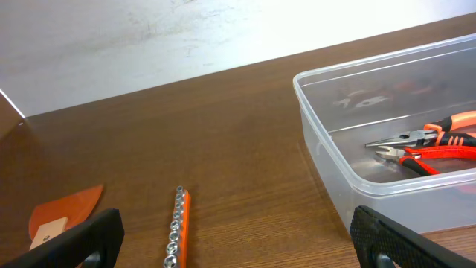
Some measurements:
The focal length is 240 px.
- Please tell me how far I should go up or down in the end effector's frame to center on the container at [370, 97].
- 2.5 centimeters down
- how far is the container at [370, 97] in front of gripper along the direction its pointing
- approximately 23.9 centimeters
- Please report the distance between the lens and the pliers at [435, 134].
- approximately 28.9 centimeters
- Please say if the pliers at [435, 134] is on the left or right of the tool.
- right
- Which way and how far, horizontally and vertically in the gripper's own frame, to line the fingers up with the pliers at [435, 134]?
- 23.8 centimeters right; 5.5 centimeters down
